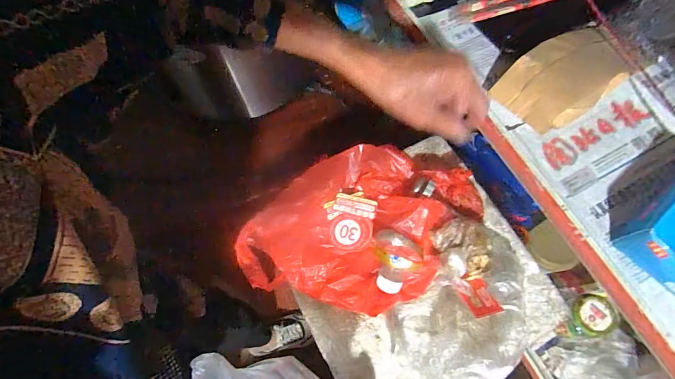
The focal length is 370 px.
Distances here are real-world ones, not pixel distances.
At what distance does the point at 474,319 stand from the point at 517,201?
283 millimetres

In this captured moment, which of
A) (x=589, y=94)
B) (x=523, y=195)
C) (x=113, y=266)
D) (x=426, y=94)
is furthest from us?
(x=523, y=195)

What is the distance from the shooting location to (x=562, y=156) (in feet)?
1.45

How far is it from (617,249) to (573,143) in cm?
13.1

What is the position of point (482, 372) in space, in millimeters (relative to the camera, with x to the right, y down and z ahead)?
(149, 188, 383)

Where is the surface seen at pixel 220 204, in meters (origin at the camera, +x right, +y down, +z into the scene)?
(-0.205, 0.026, 0.656)

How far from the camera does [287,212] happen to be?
0.46 meters

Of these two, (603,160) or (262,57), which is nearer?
(603,160)

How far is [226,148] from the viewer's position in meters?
0.65

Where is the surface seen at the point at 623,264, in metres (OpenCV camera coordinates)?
(0.305, 0.080, 0.397)

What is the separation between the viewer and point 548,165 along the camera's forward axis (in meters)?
0.44

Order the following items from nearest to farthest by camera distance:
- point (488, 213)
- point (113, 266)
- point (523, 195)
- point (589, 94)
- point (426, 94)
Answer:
point (113, 266) → point (426, 94) → point (589, 94) → point (488, 213) → point (523, 195)

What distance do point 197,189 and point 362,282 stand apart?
35.6 centimetres

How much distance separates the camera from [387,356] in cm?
42.8

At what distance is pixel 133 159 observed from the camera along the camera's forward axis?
0.60 metres

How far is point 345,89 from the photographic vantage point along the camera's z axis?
0.69 m

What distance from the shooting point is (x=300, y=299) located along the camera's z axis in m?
0.46

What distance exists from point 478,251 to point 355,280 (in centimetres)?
14.7

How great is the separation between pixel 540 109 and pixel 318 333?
1.199ft

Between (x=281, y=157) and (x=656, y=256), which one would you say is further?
(x=281, y=157)

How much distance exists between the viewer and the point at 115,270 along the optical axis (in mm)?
248

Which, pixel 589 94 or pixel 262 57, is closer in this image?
pixel 589 94

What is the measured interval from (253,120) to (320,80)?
0.14 m
